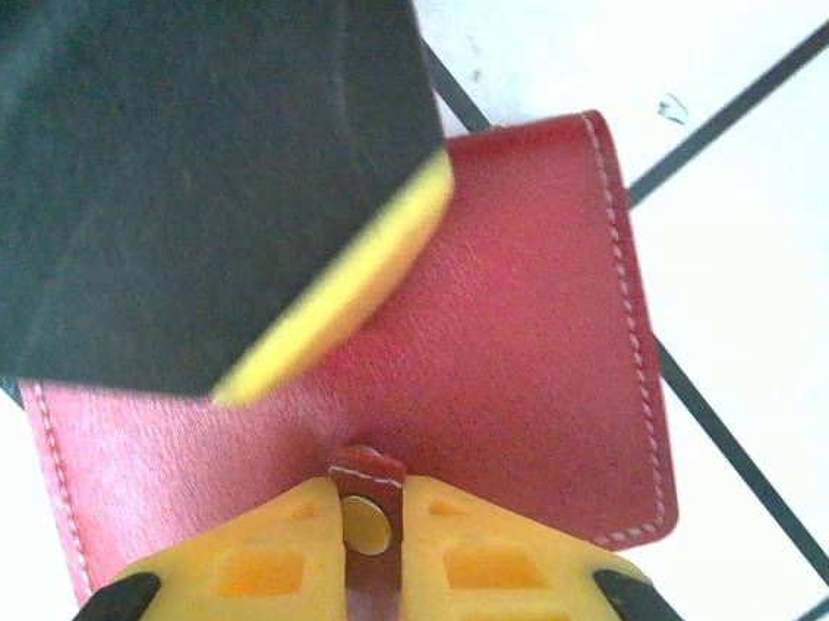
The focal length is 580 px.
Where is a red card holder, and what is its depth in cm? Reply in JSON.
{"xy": [501, 375], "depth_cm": 9.8}
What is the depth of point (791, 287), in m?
0.114
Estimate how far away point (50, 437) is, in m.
0.099
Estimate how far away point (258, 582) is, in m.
0.072
